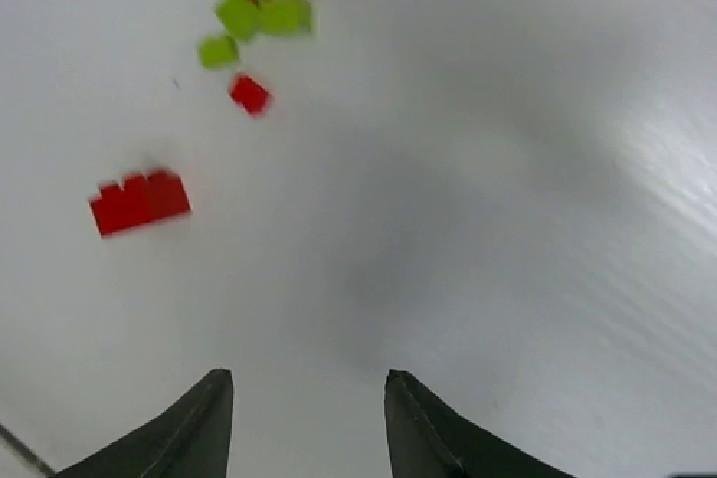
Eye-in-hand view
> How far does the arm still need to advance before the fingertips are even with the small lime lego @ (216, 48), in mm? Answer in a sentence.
I'd say 159 millimetres.
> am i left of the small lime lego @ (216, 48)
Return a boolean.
false
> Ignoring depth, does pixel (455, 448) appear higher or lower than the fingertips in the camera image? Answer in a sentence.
In the camera image, pixel (455, 448) appears lower than the fingertips.
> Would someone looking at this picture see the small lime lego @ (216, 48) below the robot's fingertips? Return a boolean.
False.
